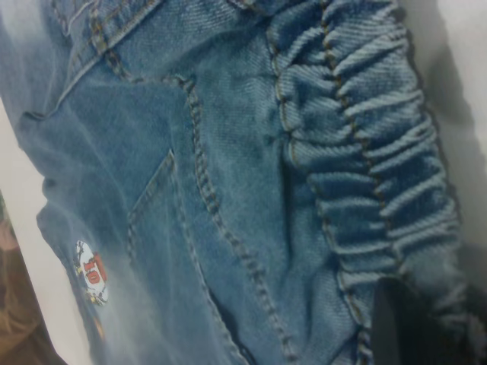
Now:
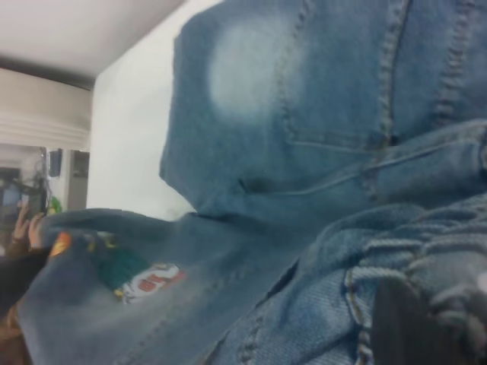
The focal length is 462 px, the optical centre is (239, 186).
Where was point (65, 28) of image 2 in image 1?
out of view
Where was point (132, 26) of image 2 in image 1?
out of view
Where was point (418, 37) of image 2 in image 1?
out of view
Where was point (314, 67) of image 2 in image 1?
out of view
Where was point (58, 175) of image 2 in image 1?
out of view
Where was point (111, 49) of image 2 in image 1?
out of view
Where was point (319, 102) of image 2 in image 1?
out of view
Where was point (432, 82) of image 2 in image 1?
out of view
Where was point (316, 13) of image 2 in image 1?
out of view
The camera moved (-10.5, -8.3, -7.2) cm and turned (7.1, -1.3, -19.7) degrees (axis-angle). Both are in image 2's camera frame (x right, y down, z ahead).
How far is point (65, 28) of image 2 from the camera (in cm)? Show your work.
Match in image 1: out of view, so can't triangulate
Estimated depth ≈ 78.9 cm
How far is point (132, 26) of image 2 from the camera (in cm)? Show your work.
Match in image 1: out of view, so can't triangulate
Estimated depth ≈ 77.8 cm
